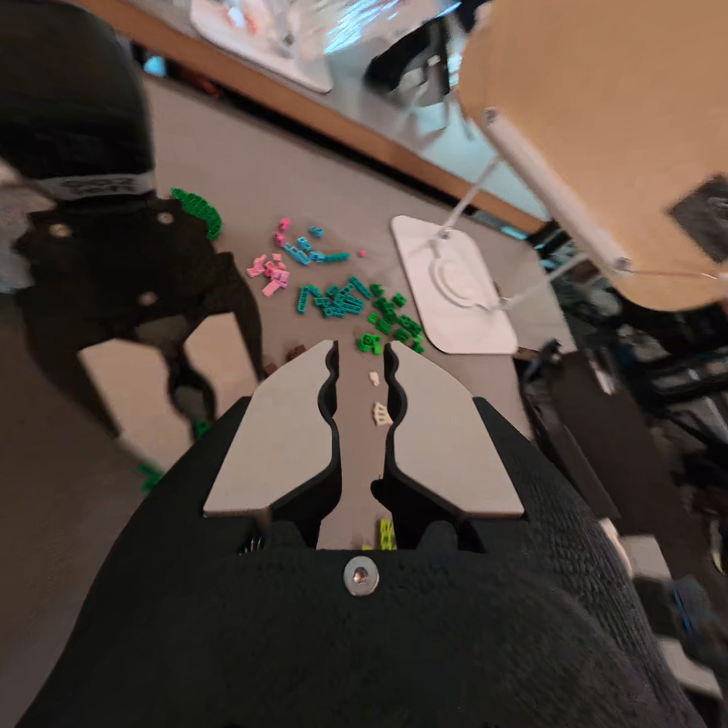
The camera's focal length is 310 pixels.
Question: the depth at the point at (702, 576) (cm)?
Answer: 153.7

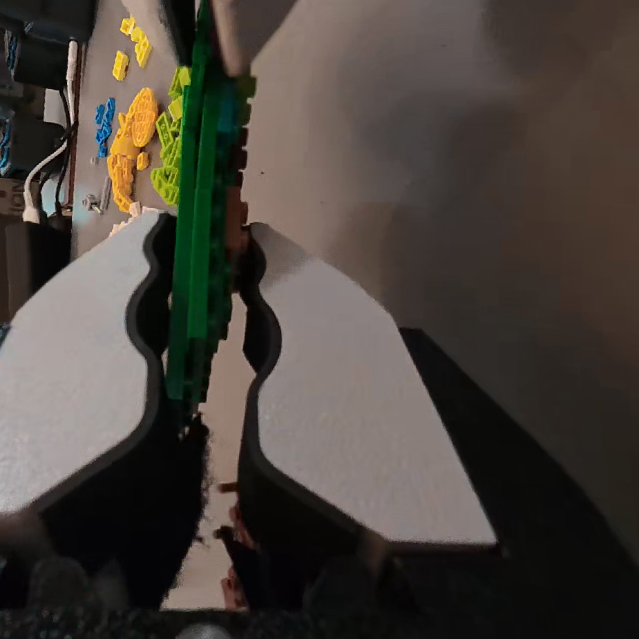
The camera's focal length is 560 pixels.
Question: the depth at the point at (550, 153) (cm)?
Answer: 11.8

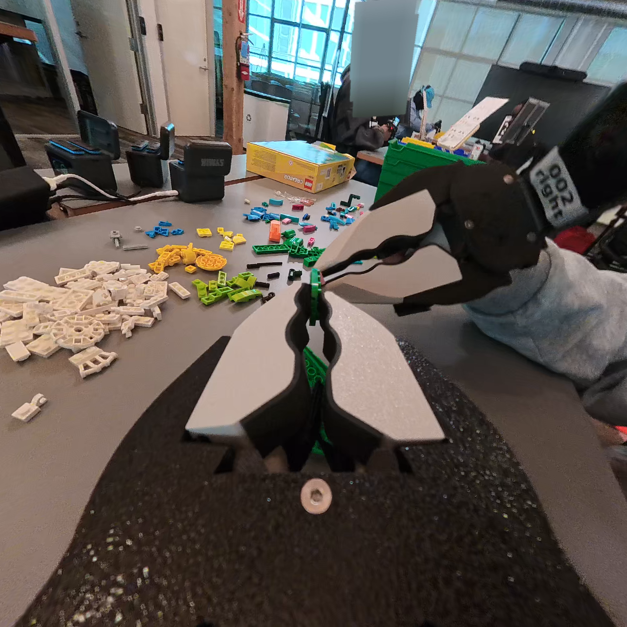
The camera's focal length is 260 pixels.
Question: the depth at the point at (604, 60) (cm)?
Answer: 422.4

